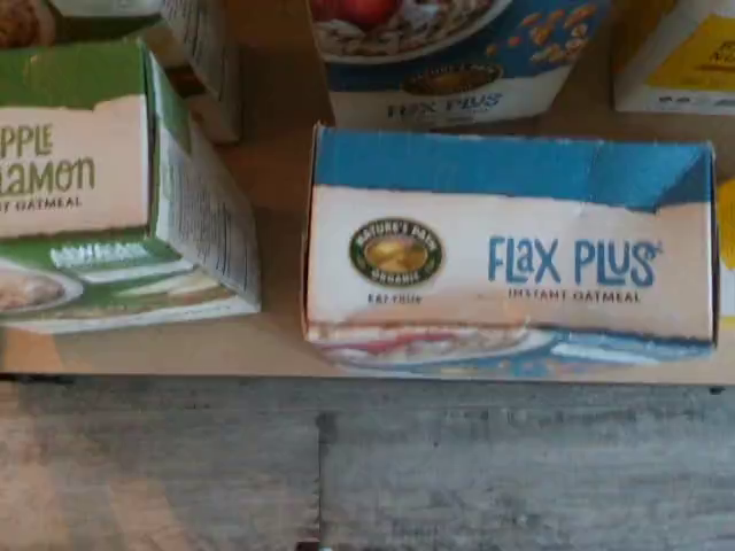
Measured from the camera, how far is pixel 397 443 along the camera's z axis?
18.74 inches

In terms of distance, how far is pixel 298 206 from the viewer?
0.419m

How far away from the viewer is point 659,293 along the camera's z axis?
8.30 inches

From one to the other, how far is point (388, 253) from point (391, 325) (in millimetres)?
22

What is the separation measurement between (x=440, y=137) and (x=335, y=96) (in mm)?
151

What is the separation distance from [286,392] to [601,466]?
0.221 meters

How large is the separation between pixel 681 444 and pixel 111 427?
0.390 m

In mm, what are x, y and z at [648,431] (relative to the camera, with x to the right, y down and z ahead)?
(185, 97, 476)

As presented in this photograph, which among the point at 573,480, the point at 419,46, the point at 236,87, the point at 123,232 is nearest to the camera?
the point at 123,232

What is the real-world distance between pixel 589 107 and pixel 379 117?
0.139 metres

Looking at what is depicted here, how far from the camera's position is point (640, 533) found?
1.536 feet

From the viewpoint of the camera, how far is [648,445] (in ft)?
1.556

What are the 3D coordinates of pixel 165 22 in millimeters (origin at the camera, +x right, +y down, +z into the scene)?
(-87, -110, 288)

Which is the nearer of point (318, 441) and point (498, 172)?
point (498, 172)

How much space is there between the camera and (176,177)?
0.235 meters

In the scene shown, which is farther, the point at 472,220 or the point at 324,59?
the point at 324,59

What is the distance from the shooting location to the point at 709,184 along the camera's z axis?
8.41 inches

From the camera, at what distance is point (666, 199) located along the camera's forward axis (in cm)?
21.5

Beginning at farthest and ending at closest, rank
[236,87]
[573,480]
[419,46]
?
[573,480] → [236,87] → [419,46]

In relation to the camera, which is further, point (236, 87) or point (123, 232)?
point (236, 87)

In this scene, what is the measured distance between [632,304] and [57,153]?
181 millimetres

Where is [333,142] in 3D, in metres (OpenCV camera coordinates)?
(-0.014, -0.045, 0.214)

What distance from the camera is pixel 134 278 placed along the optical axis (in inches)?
10.10
